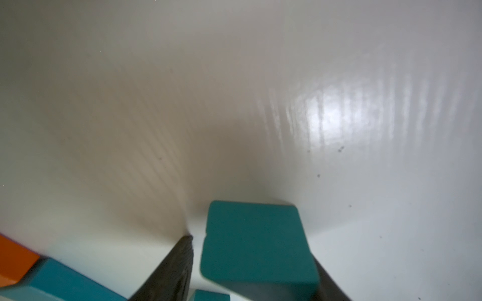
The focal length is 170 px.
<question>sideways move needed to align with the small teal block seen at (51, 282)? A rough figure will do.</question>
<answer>left: 5 inches</answer>
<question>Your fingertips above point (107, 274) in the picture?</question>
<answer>yes</answer>
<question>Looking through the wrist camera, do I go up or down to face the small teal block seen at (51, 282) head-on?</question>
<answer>down</answer>
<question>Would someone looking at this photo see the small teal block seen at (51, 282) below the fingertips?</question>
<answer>yes</answer>
